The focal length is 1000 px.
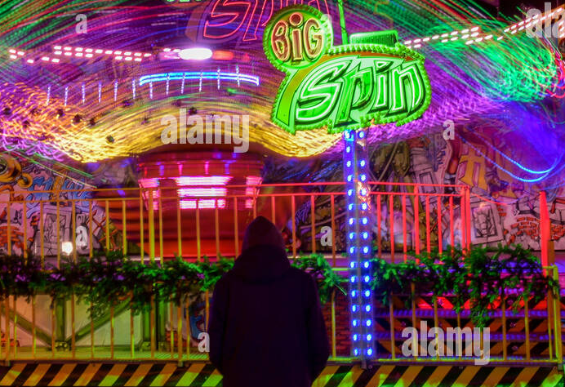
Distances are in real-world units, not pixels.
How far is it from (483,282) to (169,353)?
12.3ft

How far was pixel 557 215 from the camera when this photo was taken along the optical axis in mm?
21063

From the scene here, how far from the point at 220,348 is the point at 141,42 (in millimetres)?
11173

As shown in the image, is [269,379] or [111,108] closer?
[269,379]

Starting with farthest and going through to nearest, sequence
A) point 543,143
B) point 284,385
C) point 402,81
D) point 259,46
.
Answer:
1. point 543,143
2. point 259,46
3. point 402,81
4. point 284,385

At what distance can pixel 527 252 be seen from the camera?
1168 centimetres

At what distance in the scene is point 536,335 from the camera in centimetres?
1190

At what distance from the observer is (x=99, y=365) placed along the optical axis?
11.6 m

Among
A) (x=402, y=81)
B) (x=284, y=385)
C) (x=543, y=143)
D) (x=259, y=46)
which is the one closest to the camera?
(x=284, y=385)

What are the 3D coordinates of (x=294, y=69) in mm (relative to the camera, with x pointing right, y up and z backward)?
(131, 1388, -11239)

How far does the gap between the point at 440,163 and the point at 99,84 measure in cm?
804

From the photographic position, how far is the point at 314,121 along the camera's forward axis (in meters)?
11.2

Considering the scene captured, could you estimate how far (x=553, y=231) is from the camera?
20810mm

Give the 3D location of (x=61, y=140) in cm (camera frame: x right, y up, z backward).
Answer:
(-373, 89, -1668)

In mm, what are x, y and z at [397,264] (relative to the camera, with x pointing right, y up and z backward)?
(1326, -818, -11787)

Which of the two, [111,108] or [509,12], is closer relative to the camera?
[111,108]

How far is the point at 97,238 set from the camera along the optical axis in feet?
65.1

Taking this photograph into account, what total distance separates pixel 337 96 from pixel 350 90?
0.16m

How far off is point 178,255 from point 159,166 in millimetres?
4426

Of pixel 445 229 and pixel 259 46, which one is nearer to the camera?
pixel 259 46

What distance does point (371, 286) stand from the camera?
1149 centimetres

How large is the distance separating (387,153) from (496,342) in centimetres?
1020

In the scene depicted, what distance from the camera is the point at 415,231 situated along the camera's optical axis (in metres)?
12.3
